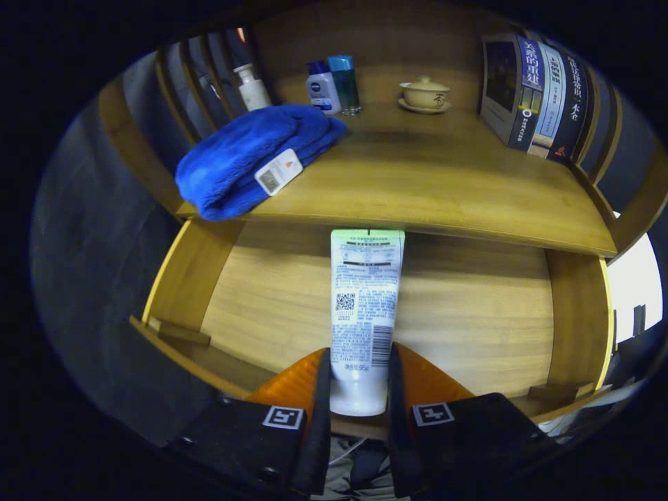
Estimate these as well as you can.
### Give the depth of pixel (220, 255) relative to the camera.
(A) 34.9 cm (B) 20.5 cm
A

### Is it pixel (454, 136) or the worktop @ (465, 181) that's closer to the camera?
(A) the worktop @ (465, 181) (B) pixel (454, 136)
A

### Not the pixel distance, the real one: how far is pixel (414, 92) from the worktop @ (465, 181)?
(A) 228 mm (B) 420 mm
A

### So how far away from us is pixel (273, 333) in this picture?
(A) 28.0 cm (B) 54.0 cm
A

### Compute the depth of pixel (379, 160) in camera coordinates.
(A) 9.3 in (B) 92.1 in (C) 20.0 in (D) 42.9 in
A

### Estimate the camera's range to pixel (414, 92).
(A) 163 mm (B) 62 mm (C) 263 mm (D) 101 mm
C

